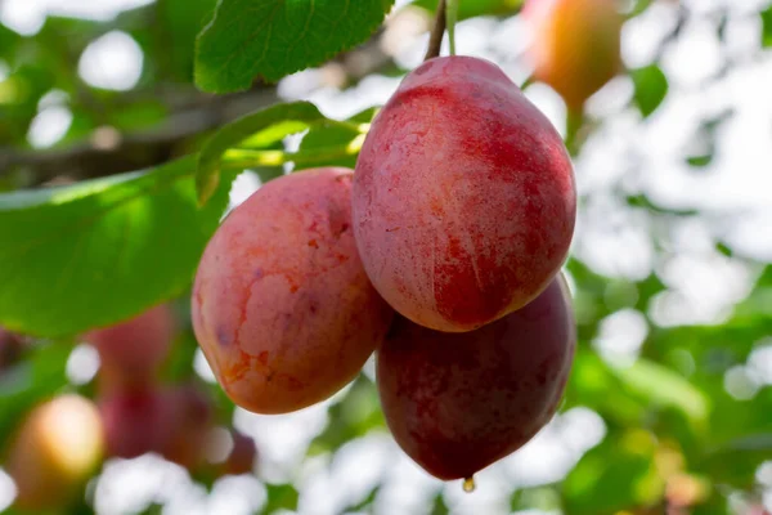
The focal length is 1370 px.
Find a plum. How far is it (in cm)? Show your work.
Position in the image: (462, 196)
Edge pixels: (462, 57), (462, 330)
Size in the image = 330 - 57 = 273 px
Actual size ≈ 4.9 cm
Depth = focal length * actual size / size in the image = 1370 * 4.9 / 273 = 24.6 cm
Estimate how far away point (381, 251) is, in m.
0.251
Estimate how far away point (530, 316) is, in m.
0.282
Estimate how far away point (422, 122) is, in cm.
25.0
